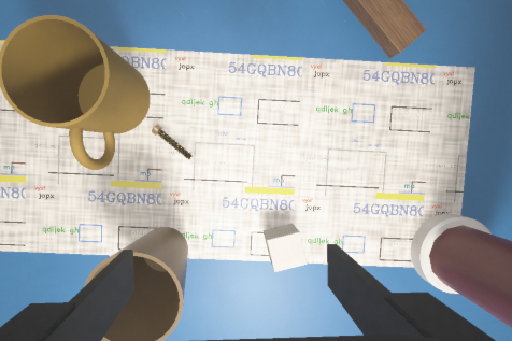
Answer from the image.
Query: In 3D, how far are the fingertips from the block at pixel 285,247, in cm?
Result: Around 16.2 cm.
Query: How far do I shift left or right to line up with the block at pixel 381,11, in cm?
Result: Right 16.2 cm.
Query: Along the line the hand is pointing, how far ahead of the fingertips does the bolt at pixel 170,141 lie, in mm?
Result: Around 171 mm.
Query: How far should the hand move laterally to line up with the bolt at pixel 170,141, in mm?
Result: Left 67 mm.
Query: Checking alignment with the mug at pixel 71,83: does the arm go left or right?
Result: Left.
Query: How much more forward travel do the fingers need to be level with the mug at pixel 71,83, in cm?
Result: Around 15.9 cm.
